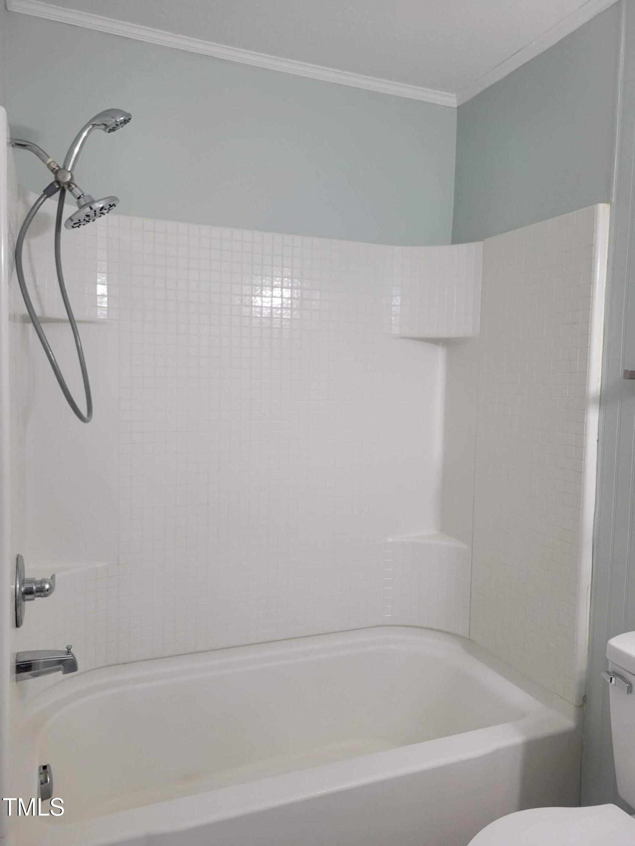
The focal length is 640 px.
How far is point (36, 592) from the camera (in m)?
1.510
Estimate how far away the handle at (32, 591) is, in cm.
155.4
